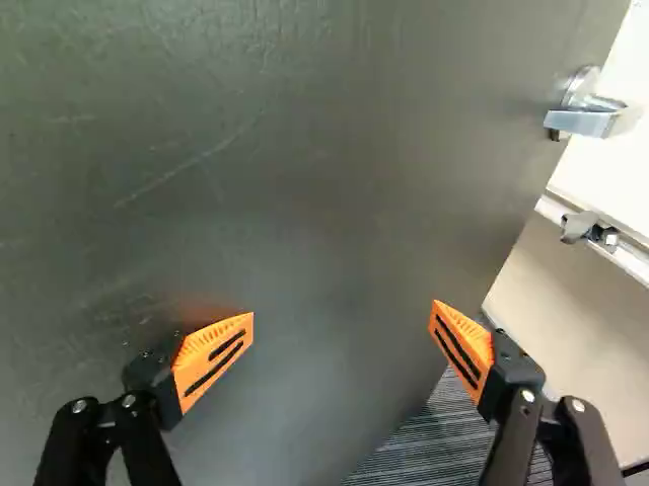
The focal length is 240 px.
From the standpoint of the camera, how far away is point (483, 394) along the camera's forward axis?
4.61 inches

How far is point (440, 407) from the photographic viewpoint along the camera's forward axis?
923 mm

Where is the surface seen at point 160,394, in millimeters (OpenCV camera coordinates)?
(-75, 61, 103)

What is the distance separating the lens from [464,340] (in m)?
0.132

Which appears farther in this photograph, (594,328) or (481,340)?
(594,328)

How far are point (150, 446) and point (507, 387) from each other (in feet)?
0.478

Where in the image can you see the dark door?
[303,182]

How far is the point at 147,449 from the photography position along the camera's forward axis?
8.4 centimetres

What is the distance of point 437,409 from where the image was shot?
91.7 cm

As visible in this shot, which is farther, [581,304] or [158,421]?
[581,304]

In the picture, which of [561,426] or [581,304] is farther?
[581,304]

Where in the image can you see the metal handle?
(585, 120)

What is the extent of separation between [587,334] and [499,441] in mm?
1081

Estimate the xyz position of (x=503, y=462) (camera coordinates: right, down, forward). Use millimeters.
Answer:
(56, 69, 77)

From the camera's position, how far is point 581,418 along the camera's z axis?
9.1cm

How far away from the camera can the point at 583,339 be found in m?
0.804

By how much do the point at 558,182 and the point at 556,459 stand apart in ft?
3.210

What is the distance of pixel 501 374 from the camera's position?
0.109m

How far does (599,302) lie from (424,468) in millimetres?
781
